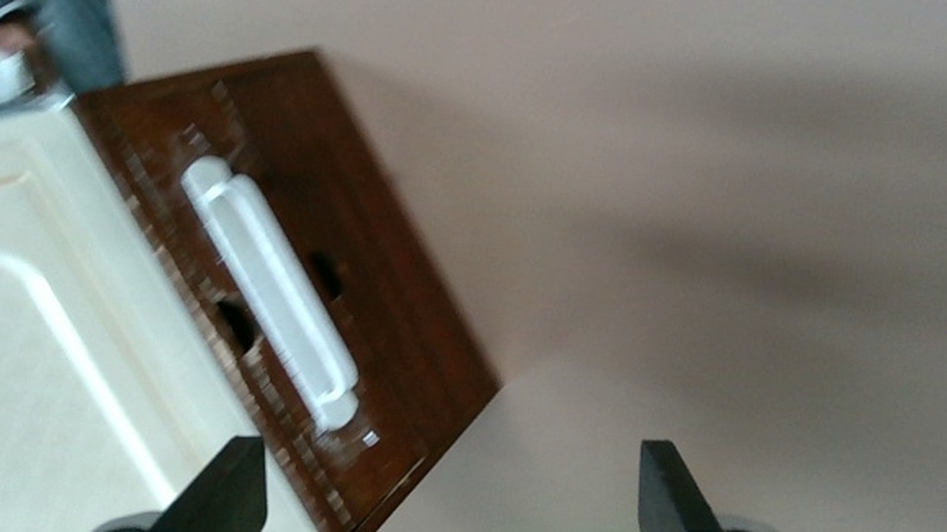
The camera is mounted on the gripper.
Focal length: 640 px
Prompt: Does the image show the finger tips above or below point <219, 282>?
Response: In the image, the finger tips are below point <219, 282>.

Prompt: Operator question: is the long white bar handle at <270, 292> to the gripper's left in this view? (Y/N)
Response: Y

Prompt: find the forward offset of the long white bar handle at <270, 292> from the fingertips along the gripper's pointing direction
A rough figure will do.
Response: The gripper's remaining advance to be level with the long white bar handle at <270, 292> is 26 cm.

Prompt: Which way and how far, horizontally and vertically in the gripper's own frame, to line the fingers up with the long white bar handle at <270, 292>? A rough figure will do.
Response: The sideways and vertical offset from the gripper's axis to the long white bar handle at <270, 292> is 14 cm to the left and 5 cm down.

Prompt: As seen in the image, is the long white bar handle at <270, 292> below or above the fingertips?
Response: The long white bar handle at <270, 292> appears above the fingertips in the image.

